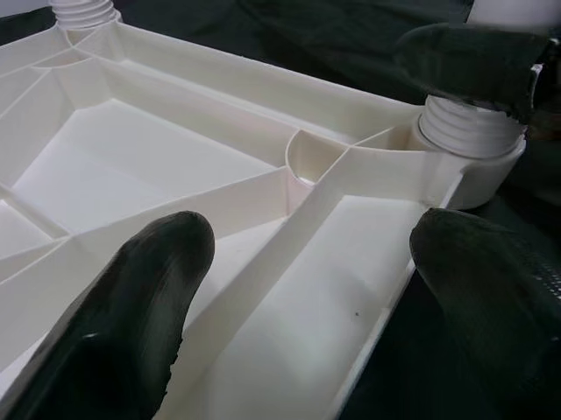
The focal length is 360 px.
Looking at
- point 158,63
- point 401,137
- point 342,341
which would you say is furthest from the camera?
point 158,63

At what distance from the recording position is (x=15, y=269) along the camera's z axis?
133mm

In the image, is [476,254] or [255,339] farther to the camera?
[255,339]

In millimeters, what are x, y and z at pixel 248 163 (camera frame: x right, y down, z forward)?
(-22, -29, 223)

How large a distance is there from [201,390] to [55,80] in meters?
0.246

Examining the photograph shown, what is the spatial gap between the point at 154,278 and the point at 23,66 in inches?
10.79

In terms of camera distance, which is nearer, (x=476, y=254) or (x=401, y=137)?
(x=476, y=254)

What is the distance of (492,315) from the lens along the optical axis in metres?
0.067

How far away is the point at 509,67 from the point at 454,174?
5.7 centimetres

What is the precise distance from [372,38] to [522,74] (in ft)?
0.871

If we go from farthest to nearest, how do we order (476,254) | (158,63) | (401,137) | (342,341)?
1. (158,63)
2. (401,137)
3. (342,341)
4. (476,254)

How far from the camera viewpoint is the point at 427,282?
9.5cm

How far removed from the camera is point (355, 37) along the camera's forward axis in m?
0.355

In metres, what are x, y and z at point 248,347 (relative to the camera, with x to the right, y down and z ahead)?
(-0.014, 0.054, 0.139)

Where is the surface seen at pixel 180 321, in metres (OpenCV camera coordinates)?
(-0.023, 0.024, 0.078)

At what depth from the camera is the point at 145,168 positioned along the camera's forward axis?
0.723 ft

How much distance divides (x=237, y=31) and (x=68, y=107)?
7.11 inches

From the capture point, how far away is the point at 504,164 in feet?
0.543

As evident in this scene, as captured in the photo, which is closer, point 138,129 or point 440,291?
point 440,291

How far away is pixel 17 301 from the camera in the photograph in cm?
13.0

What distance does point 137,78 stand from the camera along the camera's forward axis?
0.257 m

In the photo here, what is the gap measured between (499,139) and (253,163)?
130 mm

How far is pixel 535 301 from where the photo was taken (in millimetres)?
61
